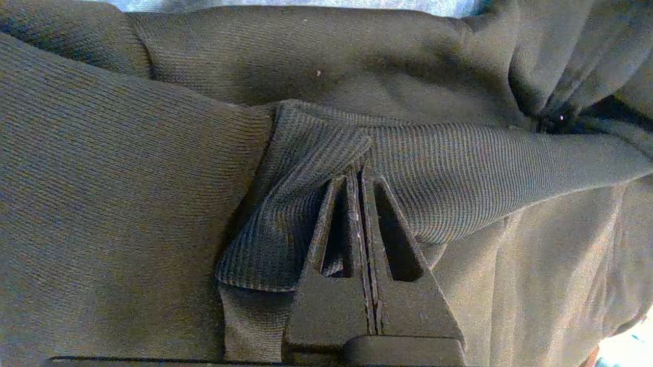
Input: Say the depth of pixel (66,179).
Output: about 69mm
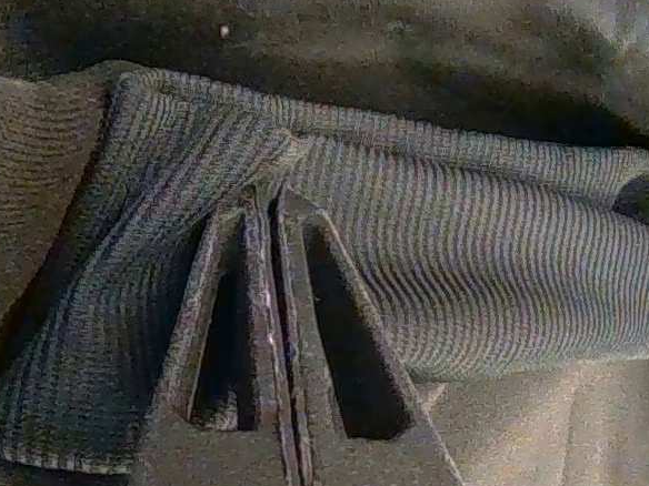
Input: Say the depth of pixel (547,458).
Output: about 209mm
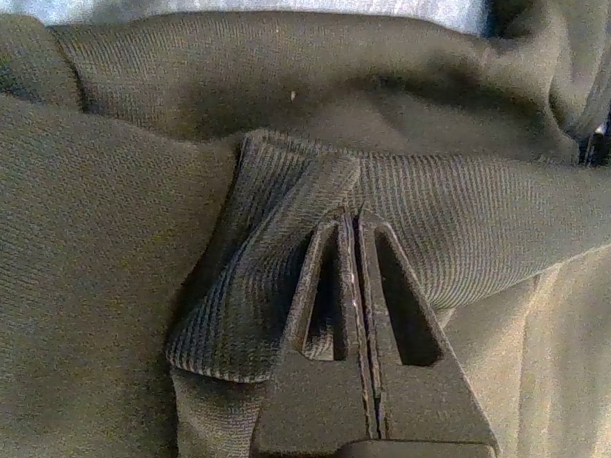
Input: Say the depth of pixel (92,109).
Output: about 91mm
